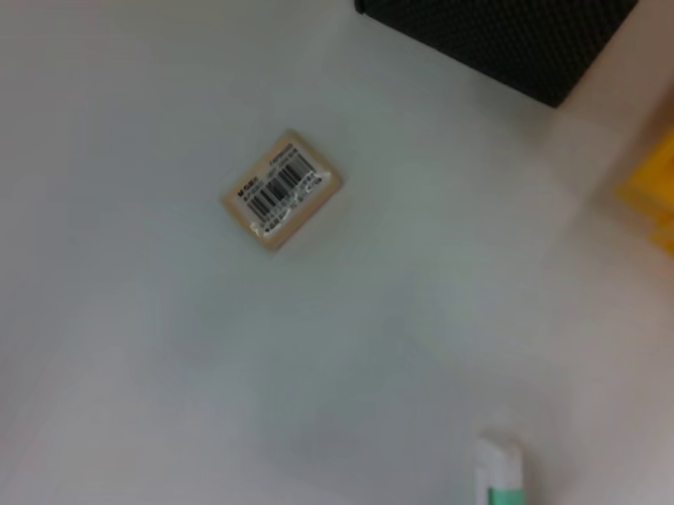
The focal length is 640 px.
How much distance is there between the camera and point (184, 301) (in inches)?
8.02

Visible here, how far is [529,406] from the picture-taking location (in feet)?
0.621

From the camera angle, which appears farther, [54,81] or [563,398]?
[54,81]

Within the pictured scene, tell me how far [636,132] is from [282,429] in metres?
0.140

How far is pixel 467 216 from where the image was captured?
7.71 inches

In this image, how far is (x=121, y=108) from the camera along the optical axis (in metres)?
0.212

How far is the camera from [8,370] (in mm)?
209

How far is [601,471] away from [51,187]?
193 mm

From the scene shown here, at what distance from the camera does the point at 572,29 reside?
149 millimetres

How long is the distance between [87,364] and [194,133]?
0.082 m

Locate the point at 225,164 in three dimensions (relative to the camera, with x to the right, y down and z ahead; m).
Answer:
(-0.038, -0.029, 0.206)

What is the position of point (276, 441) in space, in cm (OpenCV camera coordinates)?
(-2.1, 5.8, 19.7)

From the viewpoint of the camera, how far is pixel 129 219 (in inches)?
8.20

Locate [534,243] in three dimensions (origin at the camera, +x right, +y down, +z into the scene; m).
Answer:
(0.057, -0.003, 0.193)

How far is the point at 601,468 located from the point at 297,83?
0.148 metres

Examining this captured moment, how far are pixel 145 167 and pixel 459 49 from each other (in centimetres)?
10.6

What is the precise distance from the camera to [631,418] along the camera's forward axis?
0.610ft

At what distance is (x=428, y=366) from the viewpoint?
193 mm

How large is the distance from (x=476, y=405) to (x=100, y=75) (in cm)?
16.1
